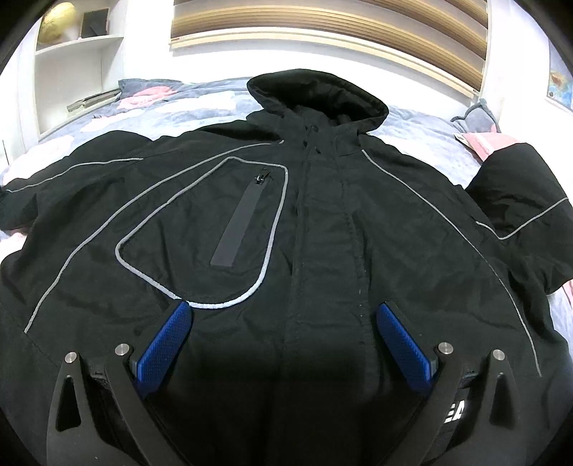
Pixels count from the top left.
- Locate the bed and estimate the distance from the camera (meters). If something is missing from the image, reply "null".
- (201, 107), 0.441 m
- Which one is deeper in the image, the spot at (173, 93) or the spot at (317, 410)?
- the spot at (173, 93)
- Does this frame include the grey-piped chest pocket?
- yep
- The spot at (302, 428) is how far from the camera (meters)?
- about 0.063 m
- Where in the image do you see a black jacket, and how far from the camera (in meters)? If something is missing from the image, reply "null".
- (286, 214), 0.165 m
